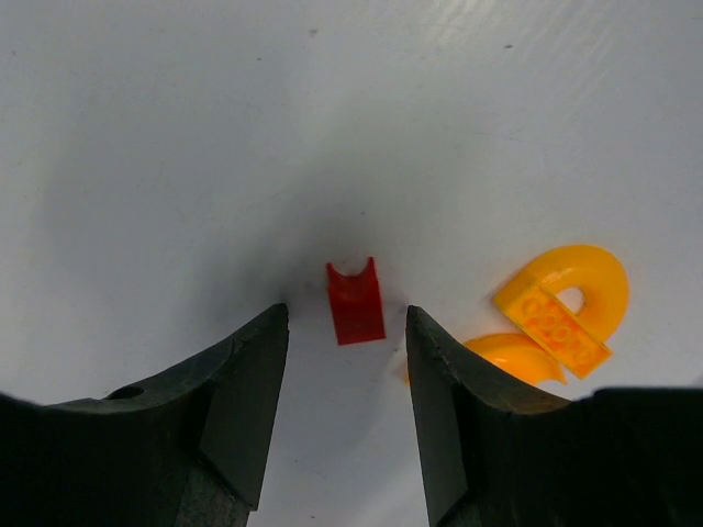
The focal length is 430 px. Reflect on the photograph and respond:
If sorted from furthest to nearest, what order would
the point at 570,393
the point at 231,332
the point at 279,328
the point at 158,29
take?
the point at 570,393, the point at 231,332, the point at 279,328, the point at 158,29

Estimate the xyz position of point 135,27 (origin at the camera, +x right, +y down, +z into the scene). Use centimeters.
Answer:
(-5.8, -6.0, 11.0)

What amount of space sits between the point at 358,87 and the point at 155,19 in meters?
0.055

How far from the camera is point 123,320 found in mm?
150

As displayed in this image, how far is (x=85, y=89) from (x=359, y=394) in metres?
0.137

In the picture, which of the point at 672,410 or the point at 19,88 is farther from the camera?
the point at 19,88

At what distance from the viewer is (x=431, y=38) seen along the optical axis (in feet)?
0.379

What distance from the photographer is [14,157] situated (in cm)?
12.3

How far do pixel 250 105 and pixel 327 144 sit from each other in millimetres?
24

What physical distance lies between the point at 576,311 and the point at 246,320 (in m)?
0.120

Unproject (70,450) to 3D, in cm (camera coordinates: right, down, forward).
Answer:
(-3.1, 2.0, 4.5)

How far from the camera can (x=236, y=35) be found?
11.2 cm

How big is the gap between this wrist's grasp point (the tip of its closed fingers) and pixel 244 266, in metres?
0.038

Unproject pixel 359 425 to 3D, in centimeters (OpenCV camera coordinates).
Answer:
(0.0, 6.9, 18.1)

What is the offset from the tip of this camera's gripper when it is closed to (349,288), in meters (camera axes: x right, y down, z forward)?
(0.002, -0.010, -0.006)

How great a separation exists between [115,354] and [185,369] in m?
0.087

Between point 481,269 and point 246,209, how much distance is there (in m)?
0.081

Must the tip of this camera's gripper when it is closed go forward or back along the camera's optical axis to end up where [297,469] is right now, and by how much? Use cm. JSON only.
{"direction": "forward", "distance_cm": 4.2}

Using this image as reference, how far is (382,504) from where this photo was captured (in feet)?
0.678

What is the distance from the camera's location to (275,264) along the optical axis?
144mm

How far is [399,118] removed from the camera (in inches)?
4.90

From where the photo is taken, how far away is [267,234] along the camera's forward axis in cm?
13.9

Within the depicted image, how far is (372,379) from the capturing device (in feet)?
0.555

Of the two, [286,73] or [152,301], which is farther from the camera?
[152,301]

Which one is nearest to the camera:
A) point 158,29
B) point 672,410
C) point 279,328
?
point 672,410

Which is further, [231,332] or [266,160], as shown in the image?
[231,332]

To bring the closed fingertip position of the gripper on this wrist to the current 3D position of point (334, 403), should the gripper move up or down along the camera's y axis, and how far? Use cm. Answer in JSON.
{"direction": "down", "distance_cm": 3.9}
